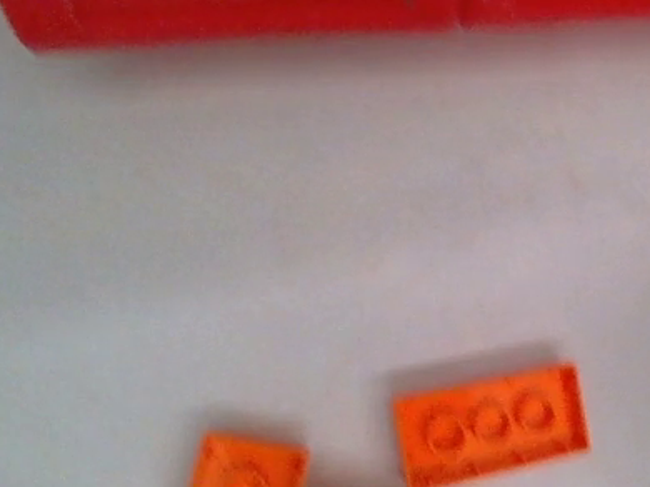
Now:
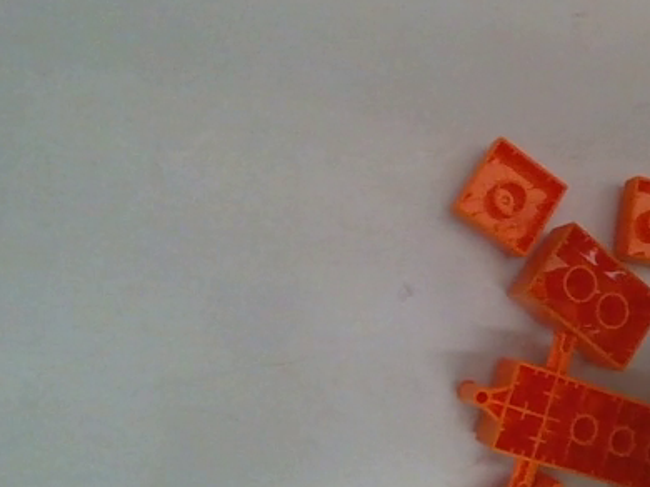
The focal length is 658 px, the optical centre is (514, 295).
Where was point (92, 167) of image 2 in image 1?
out of view
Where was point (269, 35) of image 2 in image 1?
out of view
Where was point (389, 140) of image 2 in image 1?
[86, 474]
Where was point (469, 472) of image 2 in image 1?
out of view
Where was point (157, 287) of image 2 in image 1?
out of view
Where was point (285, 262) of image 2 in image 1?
out of view
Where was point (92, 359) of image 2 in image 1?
out of view
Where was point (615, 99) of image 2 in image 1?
[353, 300]
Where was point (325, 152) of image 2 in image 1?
out of view
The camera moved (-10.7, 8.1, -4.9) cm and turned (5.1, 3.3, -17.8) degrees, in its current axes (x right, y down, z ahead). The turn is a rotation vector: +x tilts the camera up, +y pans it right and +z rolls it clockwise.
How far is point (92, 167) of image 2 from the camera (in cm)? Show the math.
Match in image 1: out of view, so can't triangulate
Depth by eye ~ 19.9 cm
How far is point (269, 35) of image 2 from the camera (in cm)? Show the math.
Match in image 1: out of view, so can't triangulate
Depth by eye ~ 21.8 cm
